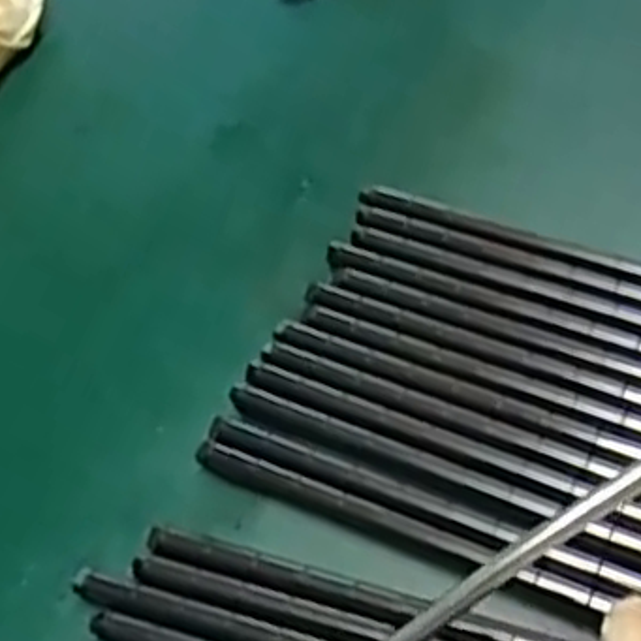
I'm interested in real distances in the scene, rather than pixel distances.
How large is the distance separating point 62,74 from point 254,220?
127mm

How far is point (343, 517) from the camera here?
1.030 feet

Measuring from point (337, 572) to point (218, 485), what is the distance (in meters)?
0.046

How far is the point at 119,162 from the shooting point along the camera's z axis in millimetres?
422

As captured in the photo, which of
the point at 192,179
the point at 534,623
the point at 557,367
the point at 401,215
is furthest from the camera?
the point at 192,179

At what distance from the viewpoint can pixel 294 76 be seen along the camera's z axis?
42.1 cm

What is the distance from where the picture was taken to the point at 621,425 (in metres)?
0.309

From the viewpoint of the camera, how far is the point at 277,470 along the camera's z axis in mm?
325

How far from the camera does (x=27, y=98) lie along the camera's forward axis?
0.459m

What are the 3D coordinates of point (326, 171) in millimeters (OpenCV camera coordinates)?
(2, -50, 389)

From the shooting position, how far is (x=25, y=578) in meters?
0.330

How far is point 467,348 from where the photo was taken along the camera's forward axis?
333 mm

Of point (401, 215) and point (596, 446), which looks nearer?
point (596, 446)

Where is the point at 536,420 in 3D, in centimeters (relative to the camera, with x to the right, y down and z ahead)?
(5.9, 2.7, 31.5)

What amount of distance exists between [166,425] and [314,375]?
0.046 meters

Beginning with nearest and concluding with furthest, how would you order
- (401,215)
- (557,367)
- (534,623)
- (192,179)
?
(534,623) → (557,367) → (401,215) → (192,179)

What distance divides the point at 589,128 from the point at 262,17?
0.464 ft

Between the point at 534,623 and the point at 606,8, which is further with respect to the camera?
the point at 606,8

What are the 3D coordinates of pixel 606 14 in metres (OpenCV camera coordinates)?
(0.106, -0.113, 0.417)

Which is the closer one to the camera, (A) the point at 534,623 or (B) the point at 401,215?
(A) the point at 534,623

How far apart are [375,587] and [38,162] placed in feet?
0.711

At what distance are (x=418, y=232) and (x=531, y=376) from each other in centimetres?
6.4

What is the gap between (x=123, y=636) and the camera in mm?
310
